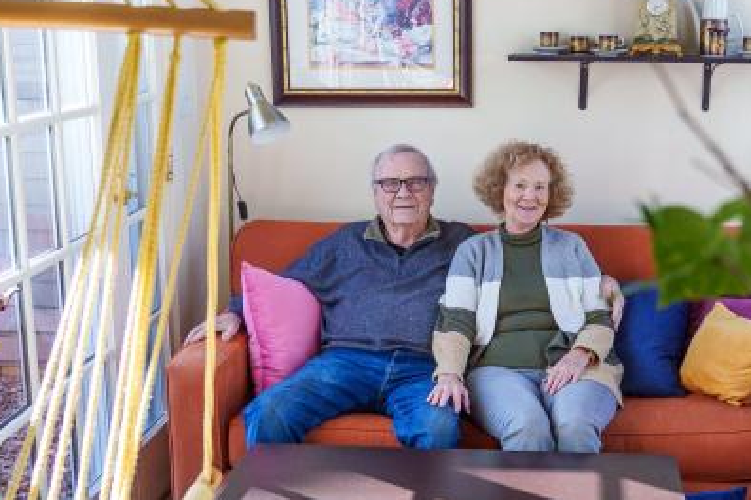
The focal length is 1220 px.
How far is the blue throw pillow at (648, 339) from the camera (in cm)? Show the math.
Edges: (654, 282), (643, 397)
Actual span ~ 33.7 cm
Apparent span = sqrt((654 - 643)**2 + (397 - 282)**2) = 116 px
Distance from the camera = focal length * actual span / apparent span = 1220 * 33.7 / 116 = 354.4 cm
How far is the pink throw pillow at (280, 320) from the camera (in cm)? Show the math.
Edges: (248, 263), (269, 388)
Actual span ~ 37.0 cm
Apparent span = sqrt((269 - 248)**2 + (388 - 263)**2) = 127 px
Distance from the camera = focal length * actual span / apparent span = 1220 * 37.0 / 127 = 355.4 cm
